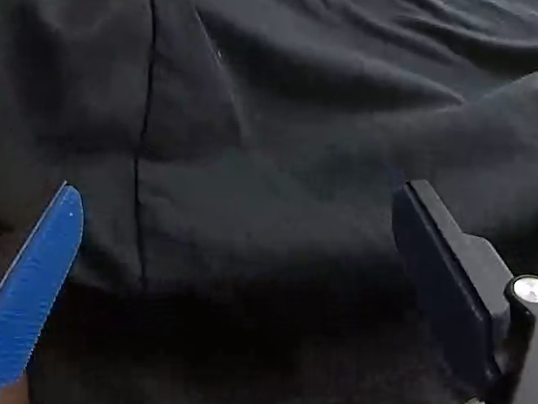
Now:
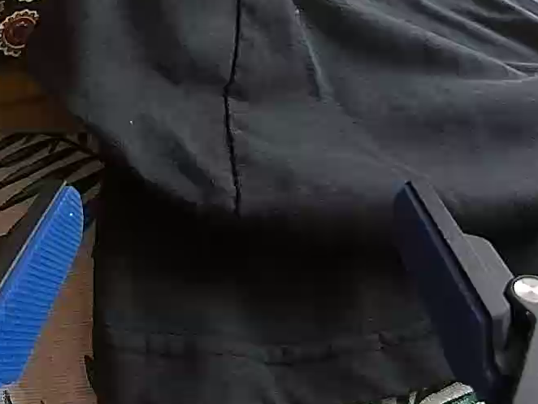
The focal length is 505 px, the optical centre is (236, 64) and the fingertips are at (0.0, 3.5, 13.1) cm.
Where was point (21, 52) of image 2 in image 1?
out of view
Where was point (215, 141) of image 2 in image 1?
[121, 216]
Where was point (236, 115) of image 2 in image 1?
[147, 180]
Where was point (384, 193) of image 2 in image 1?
[309, 246]
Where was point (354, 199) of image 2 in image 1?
[275, 260]
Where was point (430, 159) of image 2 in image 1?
[368, 198]
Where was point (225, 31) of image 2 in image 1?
[135, 89]
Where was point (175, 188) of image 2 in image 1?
[77, 274]
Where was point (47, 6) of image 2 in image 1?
out of view
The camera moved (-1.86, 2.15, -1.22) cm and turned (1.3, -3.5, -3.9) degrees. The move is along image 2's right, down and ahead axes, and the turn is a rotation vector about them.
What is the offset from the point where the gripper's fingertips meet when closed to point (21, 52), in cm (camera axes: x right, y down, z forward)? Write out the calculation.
Same point in image 1: out of view, so can't triangulate
Estimated depth ≈ 14.5 cm
Right of the camera ≈ -6.6 cm
Down from the camera ≈ -0.4 cm
From the fingertips = (right, down, depth) − fingertips = (-6.6, -0.4, 14.5) − (0.0, 3.5, 13.1) = (-6.6, -3.9, 1.4) cm
If I closed now, would that point be between the fingertips? no
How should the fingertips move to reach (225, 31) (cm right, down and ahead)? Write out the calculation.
Same point in image 1: (135, 89)
Lens distortion: small
With the camera's turn undone = (135, 89) rotated by (-1.3, 3.5, 3.9) degrees = (165, 94)
Parallax in y = 94 − 31 = 63 px
Pixels from centre = 94 − 64 = 30 px
Depth = (focal length × move down − pixels from centre × move ahead) / parallax = (505 × 2.15 − 30 × (-1.22)) / 63 = (1085.75 − (-36.6)) / 63 = 1122.35 / 63 = 17.8 cm
Right of the camera = (x − centre x) × depth / focal length = (225 − 236) × 17.8 / 505 = -0.4 cm
Down from the camera = (y − centre y) × depth / focal length = (31 − 64) × 17.8 / 505 = -1.2 cm
From the fingertips = (right, down, depth) − fingertips = (-0.4, -1.2, 17.8) − (0.0, 3.5, 13.1) = (-0.4, -4.7, 4.7) cm
If I closed now, would that point be between the fingertips? no
